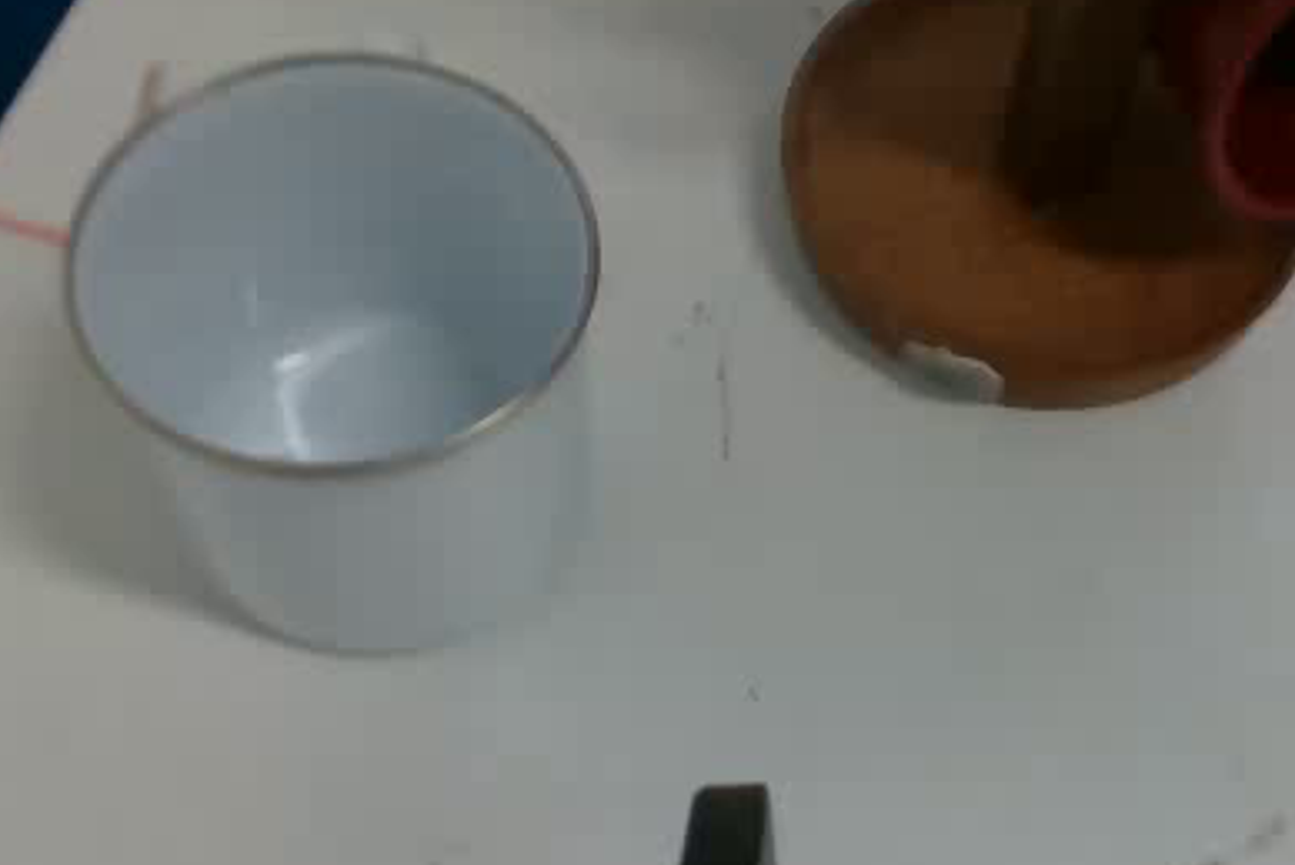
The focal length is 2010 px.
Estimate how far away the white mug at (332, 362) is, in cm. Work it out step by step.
Actual size ≈ 13.7 cm
Edge pixels: (332, 55), (332, 649)
Size in pixels = 649 − 55 = 594 px
Distance from the camera = focal length × actual size / size in pixels = 2010 × 13.7 / 594 = 46.4 cm
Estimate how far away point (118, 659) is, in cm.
48.5
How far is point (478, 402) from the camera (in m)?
0.51
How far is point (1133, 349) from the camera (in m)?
0.55
